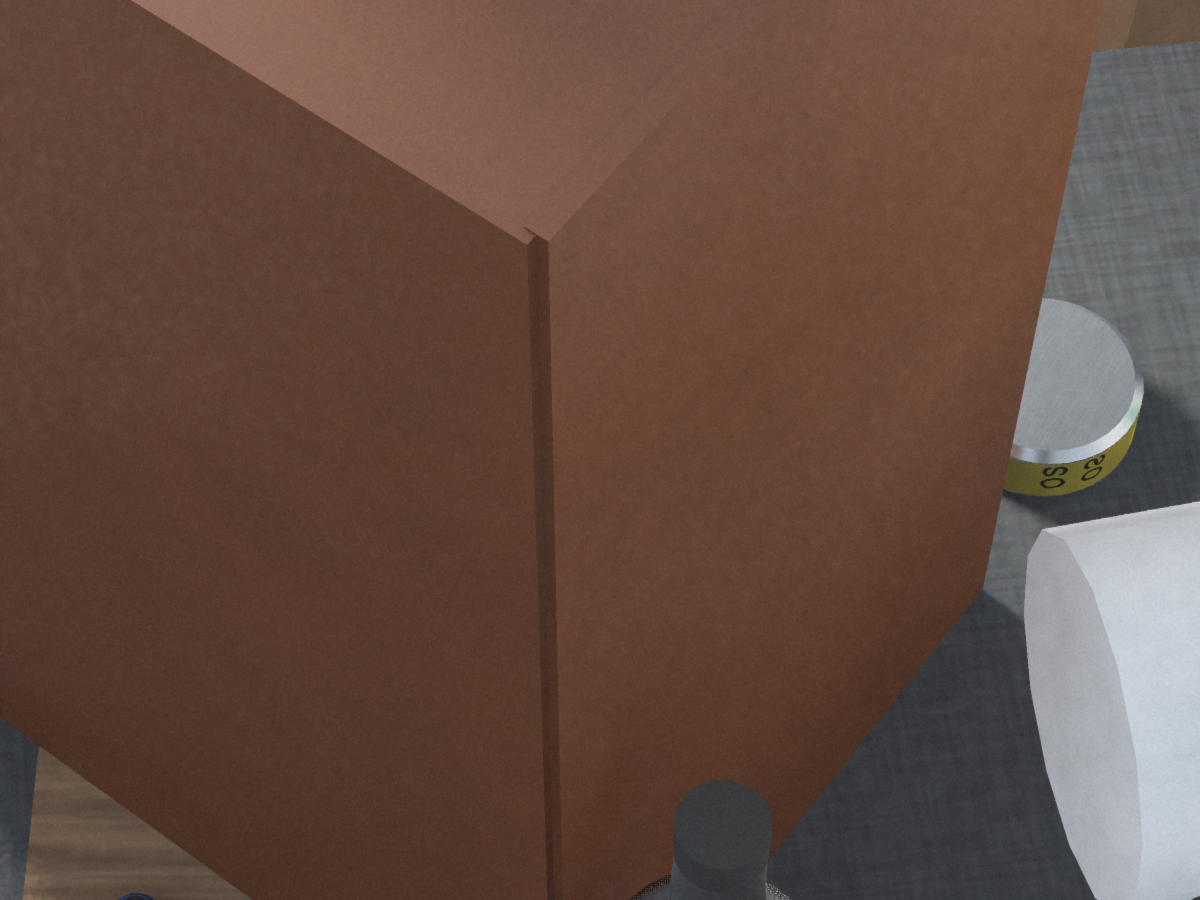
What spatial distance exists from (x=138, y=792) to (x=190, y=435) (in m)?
0.35

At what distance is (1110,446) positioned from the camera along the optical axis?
54.54 inches

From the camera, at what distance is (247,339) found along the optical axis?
910 millimetres

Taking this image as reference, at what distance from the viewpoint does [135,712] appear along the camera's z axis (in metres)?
1.23

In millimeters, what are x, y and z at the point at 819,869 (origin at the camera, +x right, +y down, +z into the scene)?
(88, 169, 1316)

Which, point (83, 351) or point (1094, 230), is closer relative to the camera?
point (83, 351)

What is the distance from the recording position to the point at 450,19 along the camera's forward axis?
802 millimetres

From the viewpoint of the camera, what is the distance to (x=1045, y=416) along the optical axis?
1388 mm

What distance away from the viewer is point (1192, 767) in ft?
2.71

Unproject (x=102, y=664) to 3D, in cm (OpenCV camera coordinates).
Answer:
(-18.4, 7.9, 121.0)

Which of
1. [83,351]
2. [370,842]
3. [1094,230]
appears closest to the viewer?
[83,351]

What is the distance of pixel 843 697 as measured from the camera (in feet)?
4.18

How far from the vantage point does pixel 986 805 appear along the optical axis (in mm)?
1331

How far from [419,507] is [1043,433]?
1.718 ft

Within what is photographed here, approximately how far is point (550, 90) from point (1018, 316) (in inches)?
16.82

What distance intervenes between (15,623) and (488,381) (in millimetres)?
461

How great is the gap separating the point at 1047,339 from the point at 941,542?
171mm

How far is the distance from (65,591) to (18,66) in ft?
1.11

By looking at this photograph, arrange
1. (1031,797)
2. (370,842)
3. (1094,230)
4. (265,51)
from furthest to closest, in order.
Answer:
1. (1094,230)
2. (1031,797)
3. (370,842)
4. (265,51)

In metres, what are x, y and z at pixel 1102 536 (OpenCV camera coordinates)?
(0.132, 0.023, 0.857)

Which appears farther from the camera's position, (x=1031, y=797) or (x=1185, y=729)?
(x=1031, y=797)

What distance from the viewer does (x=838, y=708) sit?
4.190ft

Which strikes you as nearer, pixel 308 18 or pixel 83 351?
pixel 308 18
